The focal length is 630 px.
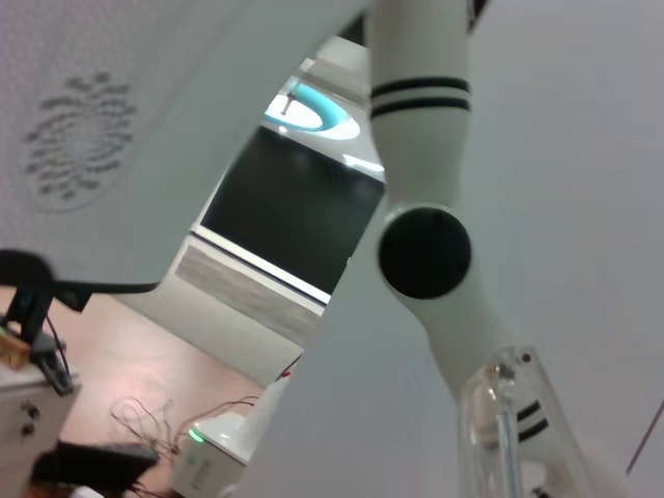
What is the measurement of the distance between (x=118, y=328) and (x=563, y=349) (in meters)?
3.484

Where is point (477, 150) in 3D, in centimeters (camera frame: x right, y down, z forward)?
(16.8, -12.2, 76.4)

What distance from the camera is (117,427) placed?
8.586 feet

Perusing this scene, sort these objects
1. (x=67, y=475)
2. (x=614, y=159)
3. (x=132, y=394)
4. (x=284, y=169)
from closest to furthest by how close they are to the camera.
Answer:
1. (x=614, y=159)
2. (x=67, y=475)
3. (x=132, y=394)
4. (x=284, y=169)

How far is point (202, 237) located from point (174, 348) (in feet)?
7.634

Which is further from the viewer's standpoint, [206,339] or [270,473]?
[206,339]

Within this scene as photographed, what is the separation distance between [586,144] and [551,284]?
0.544 feet

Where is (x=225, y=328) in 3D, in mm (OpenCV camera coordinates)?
(-859, 582, 4768)

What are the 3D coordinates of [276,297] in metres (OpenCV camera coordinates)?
(-0.588, 0.429, 5.903)

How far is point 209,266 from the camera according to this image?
6016 mm

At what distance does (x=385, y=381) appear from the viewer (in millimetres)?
768

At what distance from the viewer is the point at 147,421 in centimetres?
279.9

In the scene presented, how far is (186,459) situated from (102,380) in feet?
3.084

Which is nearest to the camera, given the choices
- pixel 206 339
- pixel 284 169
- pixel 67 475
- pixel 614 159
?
pixel 614 159

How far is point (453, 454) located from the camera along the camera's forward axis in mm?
730

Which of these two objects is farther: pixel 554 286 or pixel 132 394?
pixel 132 394

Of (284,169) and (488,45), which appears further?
(284,169)

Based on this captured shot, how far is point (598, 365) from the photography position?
0.698 meters

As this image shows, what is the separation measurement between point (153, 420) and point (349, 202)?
9.698ft

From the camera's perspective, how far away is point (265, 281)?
592.0 centimetres

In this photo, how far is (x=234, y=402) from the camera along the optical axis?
135.78 inches

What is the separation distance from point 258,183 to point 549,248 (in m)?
5.102

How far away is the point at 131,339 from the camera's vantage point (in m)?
3.700
